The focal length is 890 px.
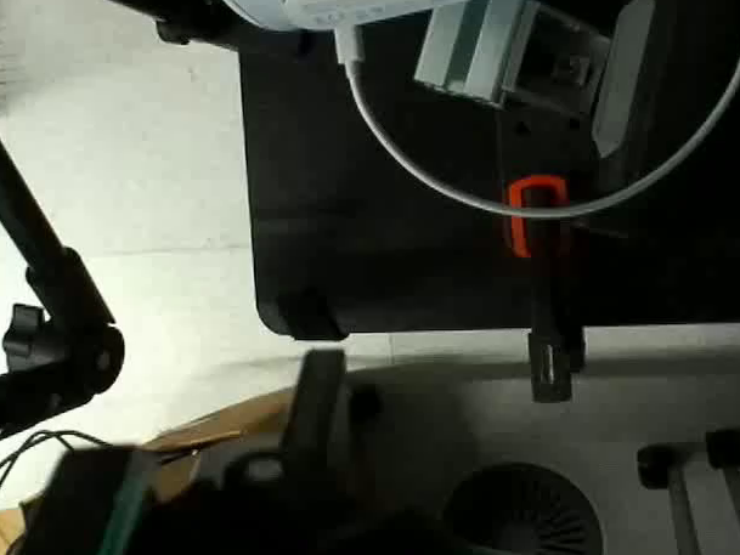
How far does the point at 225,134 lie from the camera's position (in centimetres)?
142.9

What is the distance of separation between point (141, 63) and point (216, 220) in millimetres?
283

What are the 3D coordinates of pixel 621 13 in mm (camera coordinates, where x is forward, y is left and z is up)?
(402, -115, 121)

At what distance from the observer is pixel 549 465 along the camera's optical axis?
1237 millimetres

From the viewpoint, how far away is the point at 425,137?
44.4cm

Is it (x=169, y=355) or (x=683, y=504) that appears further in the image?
(x=169, y=355)

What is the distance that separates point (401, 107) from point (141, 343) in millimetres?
1124

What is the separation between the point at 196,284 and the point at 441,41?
1.118 metres

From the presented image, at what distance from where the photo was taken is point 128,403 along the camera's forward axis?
1.496 metres

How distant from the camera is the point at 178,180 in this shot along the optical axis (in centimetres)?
145.5

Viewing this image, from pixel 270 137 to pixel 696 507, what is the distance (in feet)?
3.079

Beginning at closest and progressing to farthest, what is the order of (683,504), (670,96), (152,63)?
(670,96) → (683,504) → (152,63)

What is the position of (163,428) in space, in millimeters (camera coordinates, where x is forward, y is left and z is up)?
(1476, 334, -246)

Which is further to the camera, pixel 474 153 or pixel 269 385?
pixel 269 385

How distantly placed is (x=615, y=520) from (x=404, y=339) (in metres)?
0.390

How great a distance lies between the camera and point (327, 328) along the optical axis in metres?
0.479

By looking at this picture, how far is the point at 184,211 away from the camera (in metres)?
1.454

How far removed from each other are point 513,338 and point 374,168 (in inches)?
31.82

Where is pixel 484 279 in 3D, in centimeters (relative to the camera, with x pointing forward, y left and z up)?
(45.4, -5.9, -0.1)

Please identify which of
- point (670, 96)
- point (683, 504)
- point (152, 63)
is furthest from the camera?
point (152, 63)

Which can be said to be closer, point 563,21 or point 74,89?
point 563,21

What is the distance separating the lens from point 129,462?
11.3cm

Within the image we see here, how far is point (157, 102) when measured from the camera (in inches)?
57.51
